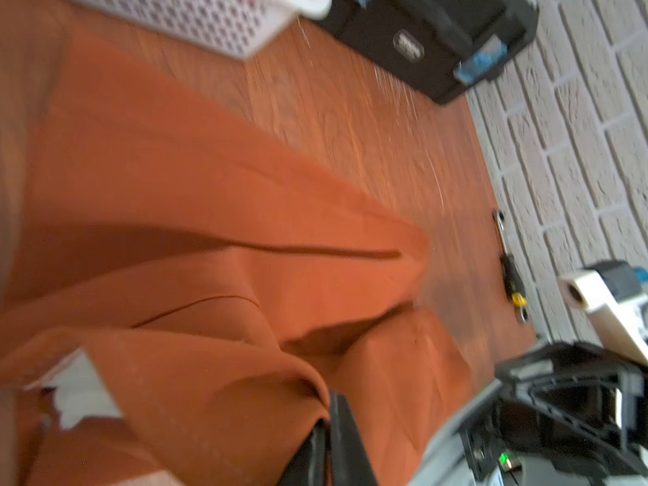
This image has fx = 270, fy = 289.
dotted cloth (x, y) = can't see any dotted cloth
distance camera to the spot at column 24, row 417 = 152 mm
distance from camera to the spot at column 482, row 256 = 525 mm
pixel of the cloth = column 197, row 236
